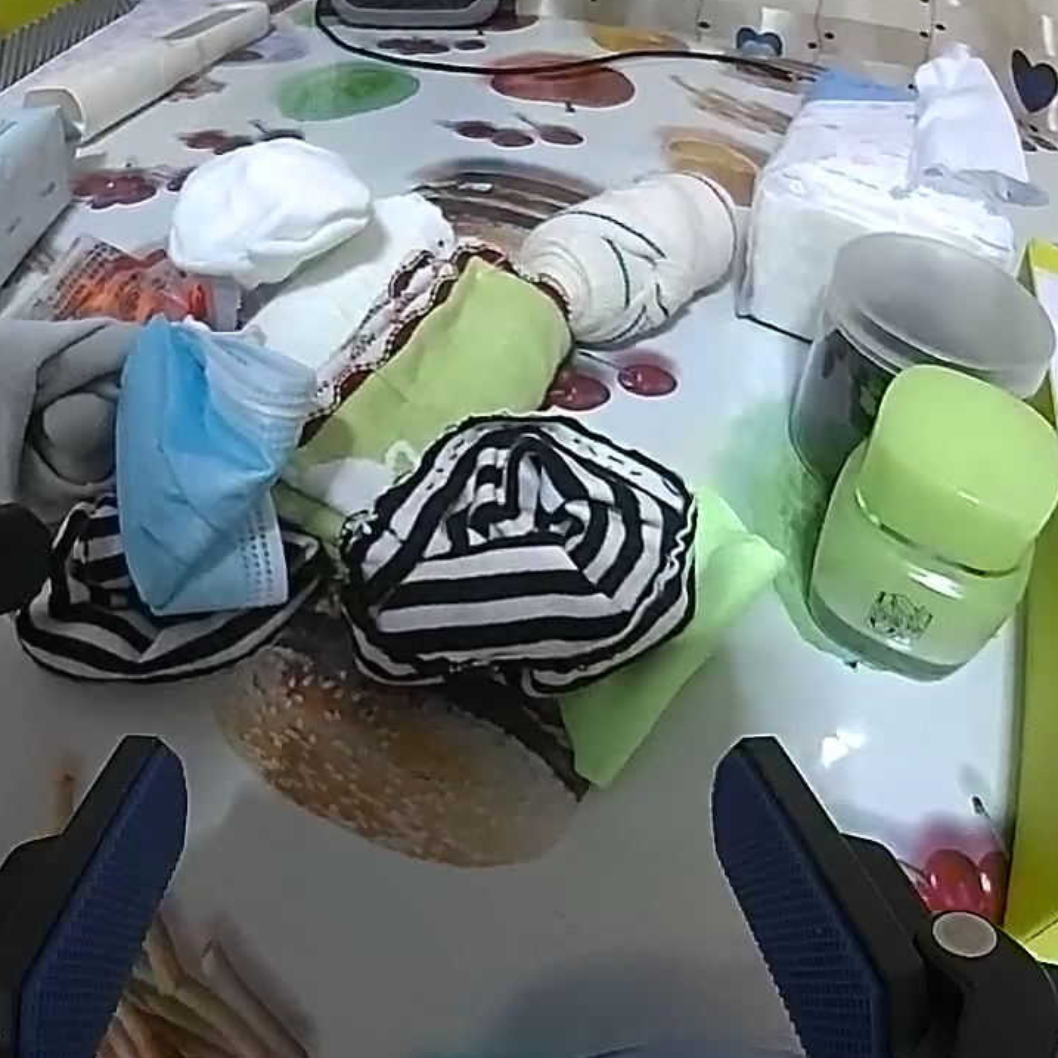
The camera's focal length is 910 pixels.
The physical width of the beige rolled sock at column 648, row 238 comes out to 5 centimeters.
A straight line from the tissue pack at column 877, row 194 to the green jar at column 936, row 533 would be 13 centimeters long.
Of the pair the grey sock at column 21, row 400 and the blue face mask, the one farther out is the grey sock.
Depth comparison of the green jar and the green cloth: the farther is the green cloth.
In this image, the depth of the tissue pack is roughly 25 centimeters.
